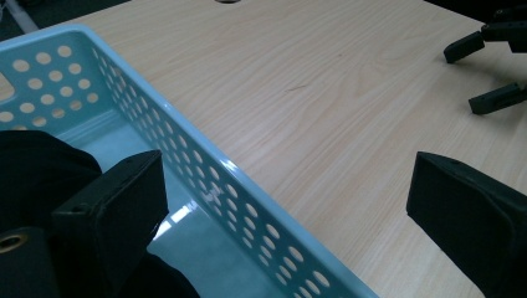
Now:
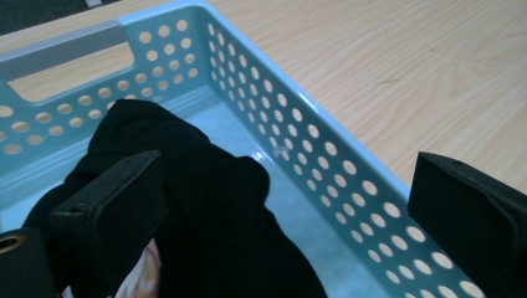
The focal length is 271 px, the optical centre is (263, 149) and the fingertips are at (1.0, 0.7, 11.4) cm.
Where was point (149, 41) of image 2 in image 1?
[28, 69]
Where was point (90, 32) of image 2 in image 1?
out of view
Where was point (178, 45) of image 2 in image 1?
[65, 71]
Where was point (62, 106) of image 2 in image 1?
out of view
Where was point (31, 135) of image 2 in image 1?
out of view
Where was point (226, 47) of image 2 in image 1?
[110, 71]
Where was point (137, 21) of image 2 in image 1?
[6, 50]
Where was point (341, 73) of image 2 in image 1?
[251, 85]
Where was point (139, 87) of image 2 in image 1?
[27, 117]
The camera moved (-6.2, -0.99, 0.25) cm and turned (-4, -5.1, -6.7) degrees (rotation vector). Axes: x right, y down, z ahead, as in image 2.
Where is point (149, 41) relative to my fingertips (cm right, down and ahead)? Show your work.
Same point in image 1: (28, 69)
Lens distortion: small
Without the rotation = (28, 69) rotated by (4, 5.1, 6.7) degrees = (73, 30)
Disparity in x = 73 − 149 = -76 px
Pixels from centre = 73 − 263 = -190 px
Depth = (focal length × move right − pixels from centre × move ahead) / disparity = (271 × (-6.2) − (-190) × 0.25) / (-76) = (-1680.2 − (-47.5)) / (-76) = -1632.7 / (-76) = 21.5 cm
Right of the camera = (x − centre x) × depth / focal length = (149 − 263) × 21.5 / 271 = -9.0 cm
Down from the camera = (y − centre y) × depth / focal length = (41 − 149) × 21.5 / 271 = -8.6 cm
Offset = (right, down, depth) − fingertips = (-9.0, -8.6, 21.5) − (1.0, 0.7, 11.4) = (-10.0, -9.3, 10.1) cm
Between the fingers? no
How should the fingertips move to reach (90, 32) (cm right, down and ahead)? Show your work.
Same point in image 1: out of view, so can't triangulate
Depth ≈ 18.4 cm
Right of the camera ≈ -11.9 cm
Down from the camera ≈ -8.0 cm
Offset = (right, down, depth) − fingertips = (-11.9, -8.0, 18.4) − (1.0, 0.7, 11.4) = (-12.9, -8.7, 7.0) cm
Between the fingers? no
